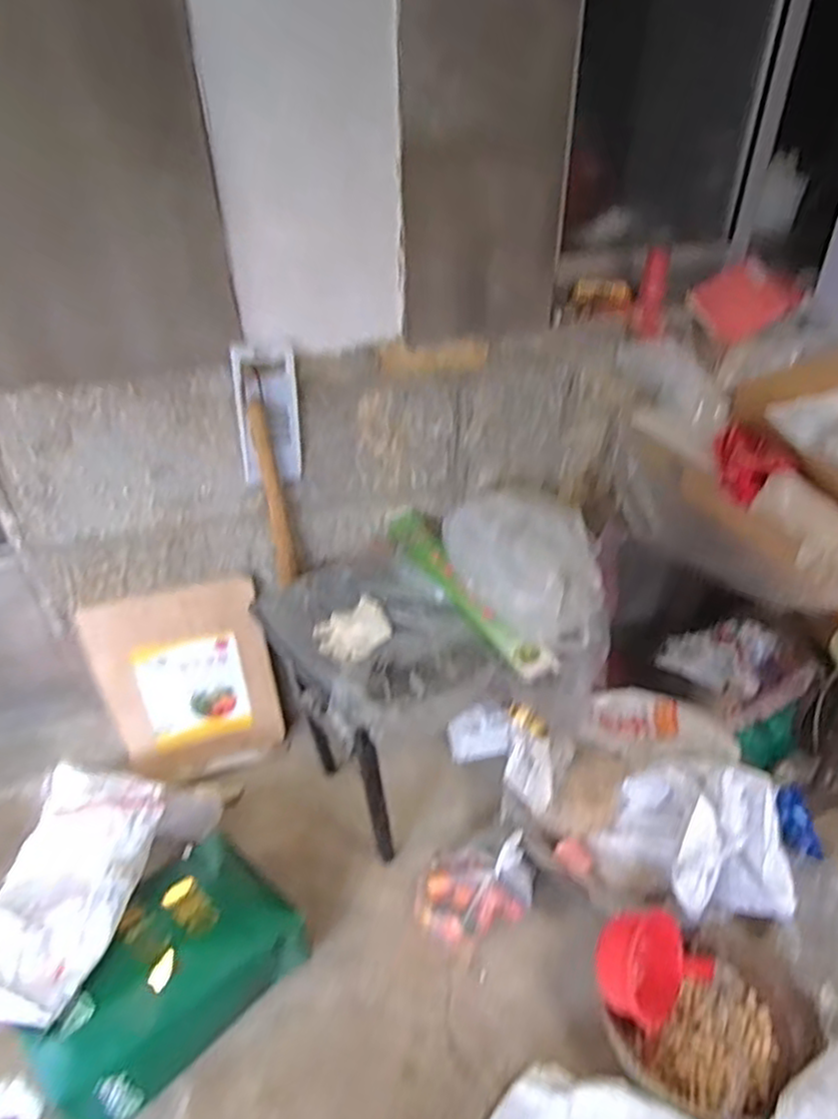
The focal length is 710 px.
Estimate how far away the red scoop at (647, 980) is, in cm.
123.6
